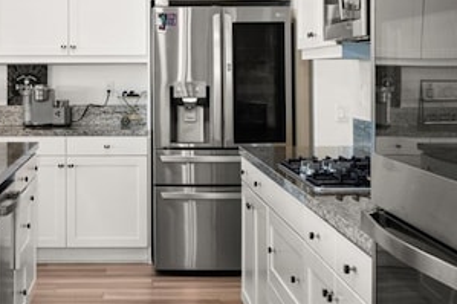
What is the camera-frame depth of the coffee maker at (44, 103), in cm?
544.9
